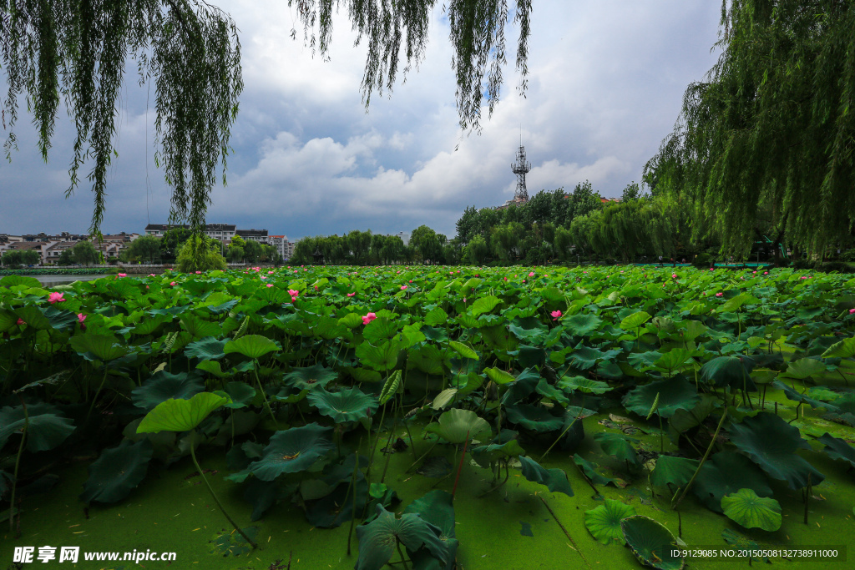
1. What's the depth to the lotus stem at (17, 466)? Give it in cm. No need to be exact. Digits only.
169
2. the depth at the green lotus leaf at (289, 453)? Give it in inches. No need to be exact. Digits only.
72
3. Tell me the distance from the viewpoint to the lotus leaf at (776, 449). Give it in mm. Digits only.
1950
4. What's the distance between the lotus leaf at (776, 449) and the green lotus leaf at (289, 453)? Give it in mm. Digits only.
2210
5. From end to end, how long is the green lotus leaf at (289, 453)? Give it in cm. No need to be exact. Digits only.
49
